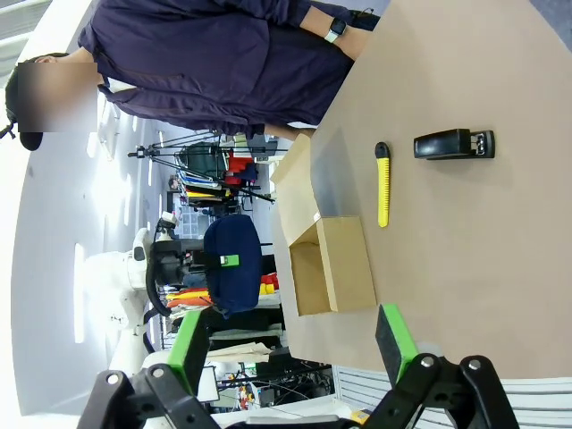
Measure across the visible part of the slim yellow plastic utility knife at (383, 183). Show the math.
Actual span ≈ 14.2 cm
Edge pixels: (381, 142), (386, 225)
Apparent span = √((386 - 381)² + (225 - 142)²) = 83 px
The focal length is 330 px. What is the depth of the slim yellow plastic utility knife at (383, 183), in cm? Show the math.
Distance from the camera = focal length · actual span / apparent span = 330 · 14.2 / 83 = 56.5 cm
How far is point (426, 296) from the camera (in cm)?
44.7
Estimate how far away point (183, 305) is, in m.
2.07
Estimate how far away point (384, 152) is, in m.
0.51
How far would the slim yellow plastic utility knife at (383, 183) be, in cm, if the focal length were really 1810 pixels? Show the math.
Distance from the camera = focal length · actual span / apparent span = 1810 · 14.2 / 83 = 309.7 cm
